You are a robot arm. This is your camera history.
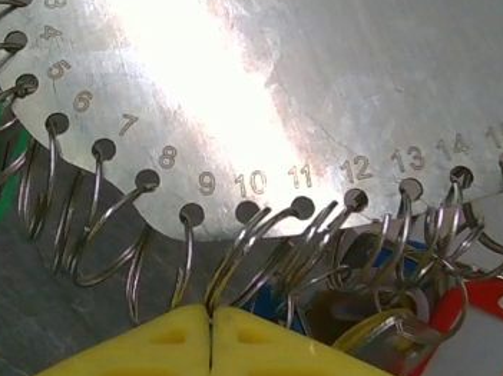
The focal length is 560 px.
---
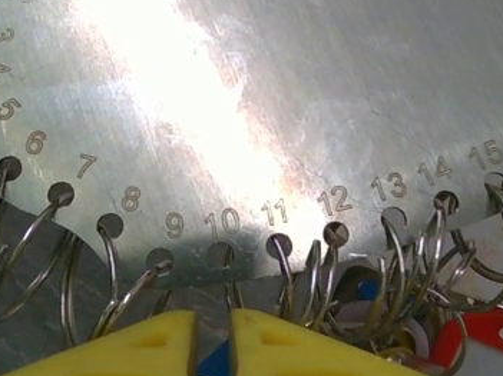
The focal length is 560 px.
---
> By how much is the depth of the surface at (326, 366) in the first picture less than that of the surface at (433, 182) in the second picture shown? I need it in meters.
0.02 meters
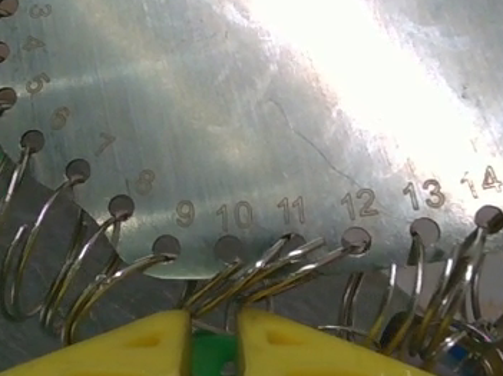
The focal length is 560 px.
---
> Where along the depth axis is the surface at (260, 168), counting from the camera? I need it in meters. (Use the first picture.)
0.10 meters
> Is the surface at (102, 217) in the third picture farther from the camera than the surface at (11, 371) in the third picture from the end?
no
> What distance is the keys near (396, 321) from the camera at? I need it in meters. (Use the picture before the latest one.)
0.10 meters
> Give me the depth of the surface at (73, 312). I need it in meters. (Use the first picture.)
0.41 meters
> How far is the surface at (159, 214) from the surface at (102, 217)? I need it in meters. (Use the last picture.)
0.01 meters
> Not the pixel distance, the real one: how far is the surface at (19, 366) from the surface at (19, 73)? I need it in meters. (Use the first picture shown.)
0.30 meters
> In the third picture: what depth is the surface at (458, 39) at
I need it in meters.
0.09 meters
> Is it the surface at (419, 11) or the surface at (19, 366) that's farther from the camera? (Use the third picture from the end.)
the surface at (19, 366)
